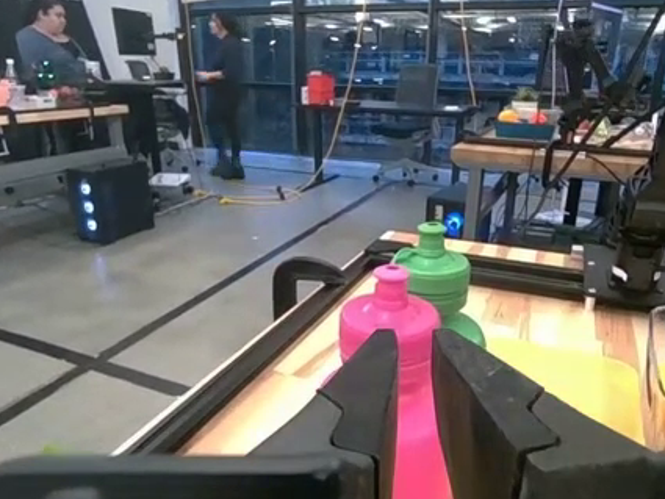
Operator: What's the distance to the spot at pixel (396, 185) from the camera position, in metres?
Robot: 4.974 metres
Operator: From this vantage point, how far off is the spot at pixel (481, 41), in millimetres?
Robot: 4334 millimetres
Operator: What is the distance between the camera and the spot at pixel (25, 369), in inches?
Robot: 83.6 inches
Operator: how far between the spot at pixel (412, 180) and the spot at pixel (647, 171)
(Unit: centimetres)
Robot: 436.7 centimetres
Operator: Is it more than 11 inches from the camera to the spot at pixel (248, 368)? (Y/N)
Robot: Y
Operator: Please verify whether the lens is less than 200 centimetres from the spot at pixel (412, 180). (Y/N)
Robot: N
